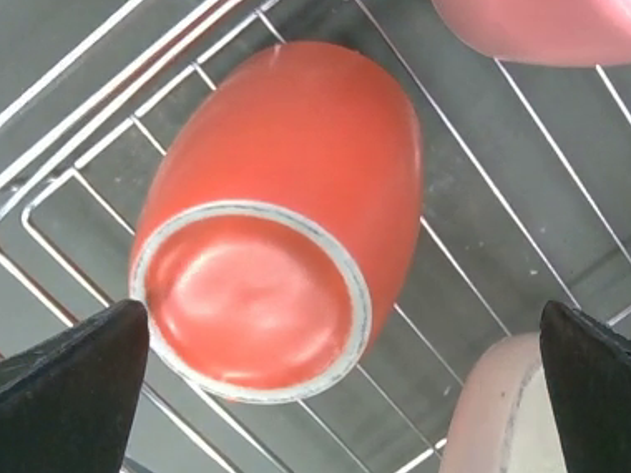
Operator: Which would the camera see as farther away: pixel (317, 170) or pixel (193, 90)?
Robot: pixel (193, 90)
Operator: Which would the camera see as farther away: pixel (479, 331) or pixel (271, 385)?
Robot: pixel (479, 331)
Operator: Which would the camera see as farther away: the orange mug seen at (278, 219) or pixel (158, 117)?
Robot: pixel (158, 117)
